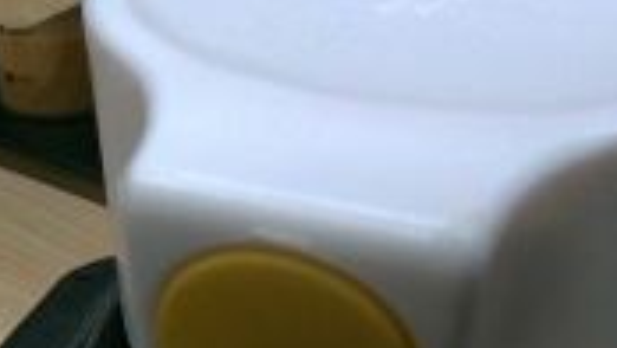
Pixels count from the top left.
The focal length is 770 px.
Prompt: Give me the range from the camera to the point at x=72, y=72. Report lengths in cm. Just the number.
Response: 32.5

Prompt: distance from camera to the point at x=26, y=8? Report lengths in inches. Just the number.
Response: 12.1

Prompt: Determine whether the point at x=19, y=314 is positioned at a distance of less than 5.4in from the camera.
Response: No.

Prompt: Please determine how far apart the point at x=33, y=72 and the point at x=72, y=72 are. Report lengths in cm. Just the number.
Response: 1.5

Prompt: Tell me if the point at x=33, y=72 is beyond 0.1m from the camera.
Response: Yes.

